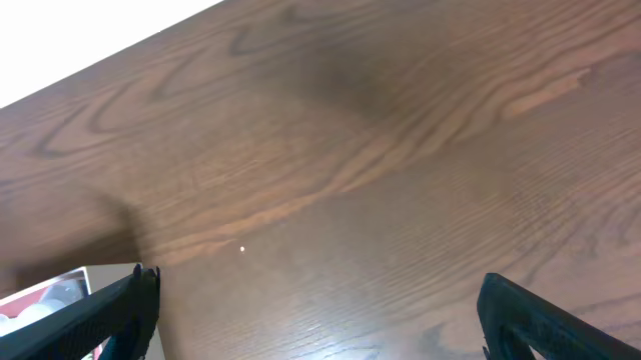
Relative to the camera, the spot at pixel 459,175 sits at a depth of 0.390 metres.
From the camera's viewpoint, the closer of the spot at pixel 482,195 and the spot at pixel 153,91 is the spot at pixel 482,195.
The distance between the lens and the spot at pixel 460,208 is 0.382 metres.
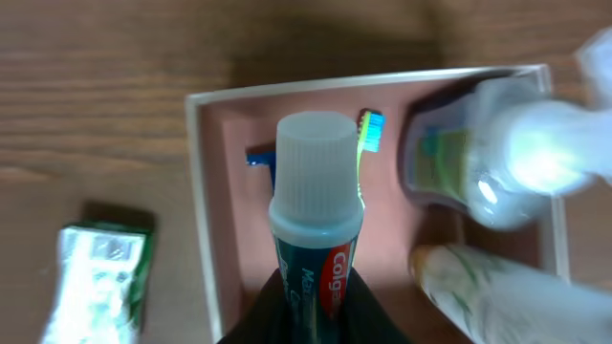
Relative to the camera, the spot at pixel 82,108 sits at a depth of 0.229 metres.
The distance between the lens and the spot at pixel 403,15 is 0.254 metres.
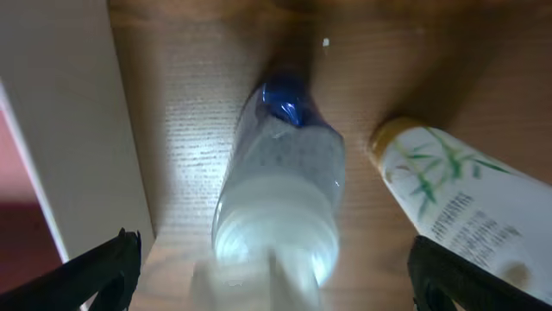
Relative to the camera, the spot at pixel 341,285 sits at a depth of 0.274 metres.
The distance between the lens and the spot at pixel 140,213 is 0.210 metres.
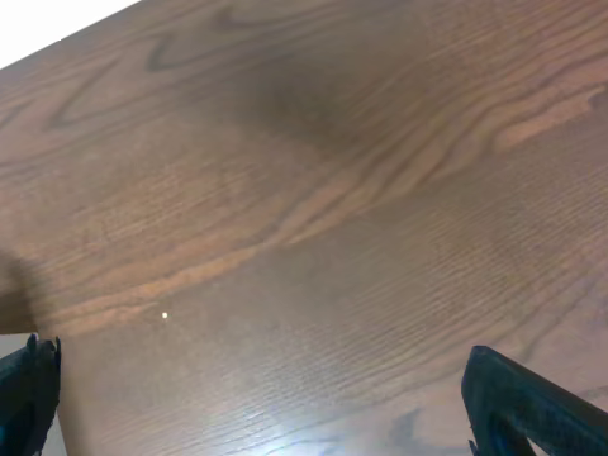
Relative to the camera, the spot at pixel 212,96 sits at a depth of 0.445 metres.
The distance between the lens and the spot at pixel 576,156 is 0.414 metres.
